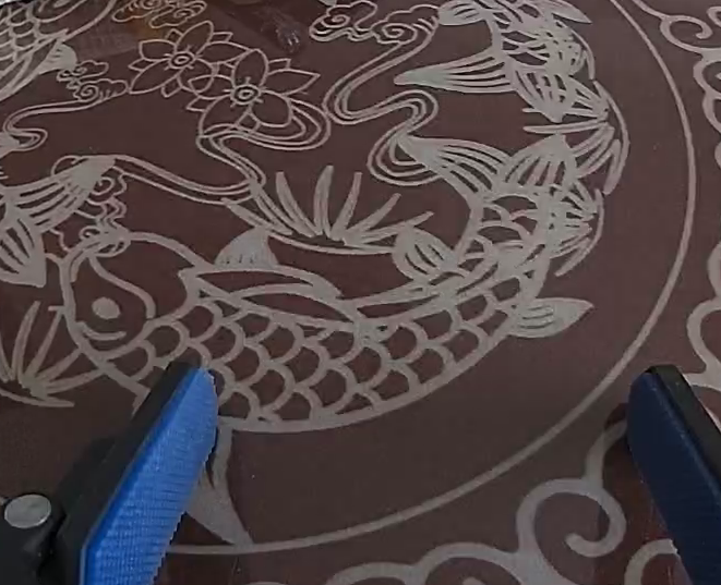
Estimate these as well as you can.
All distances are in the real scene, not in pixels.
Query: Based on this photo, what's the distance between the spot at (303, 365) and the spot at (273, 459)?
Result: about 0.8 inches
Query: I'm checking: the spot at (13, 146) further than 3 inches from the camera?
Result: yes
Query: Distance of the spot at (24, 101) from camera < 20 inches?
Result: yes
Query: How far does the spot at (229, 233) lie from the point of view of this shot?
Result: about 6.0 inches
Query: Please report the distance between the lens and the spot at (405, 354).
Result: about 5.3 inches
